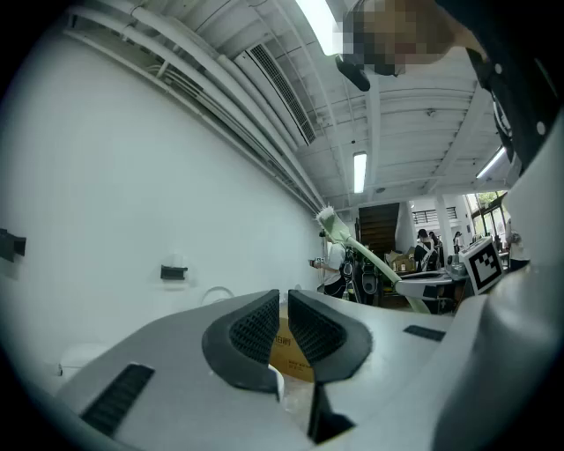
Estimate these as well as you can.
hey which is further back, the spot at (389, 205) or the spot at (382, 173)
spot at (389, 205)
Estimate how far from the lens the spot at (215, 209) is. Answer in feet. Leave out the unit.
3.9
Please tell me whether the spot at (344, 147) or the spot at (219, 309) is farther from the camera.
spot at (344, 147)
